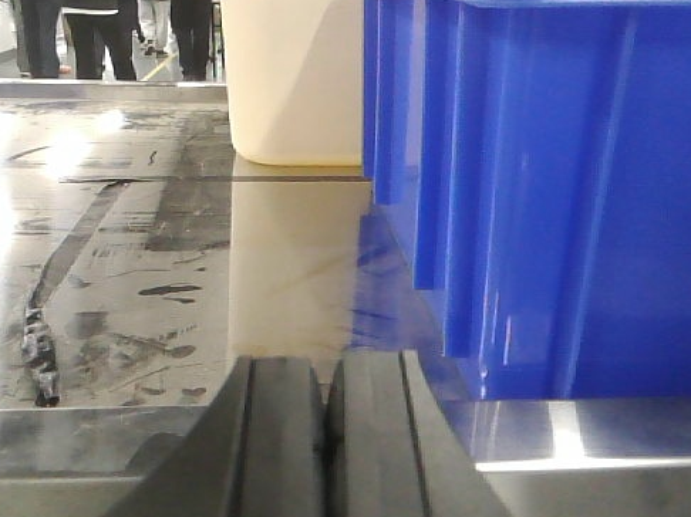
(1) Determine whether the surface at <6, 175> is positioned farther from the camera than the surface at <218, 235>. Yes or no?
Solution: Yes.
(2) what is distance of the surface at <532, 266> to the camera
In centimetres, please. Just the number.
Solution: 24.9
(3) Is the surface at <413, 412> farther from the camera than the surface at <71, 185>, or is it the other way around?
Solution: surface at <71, 185>
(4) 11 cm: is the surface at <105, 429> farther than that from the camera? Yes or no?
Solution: Yes.
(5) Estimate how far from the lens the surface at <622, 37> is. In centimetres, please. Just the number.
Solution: 21.6
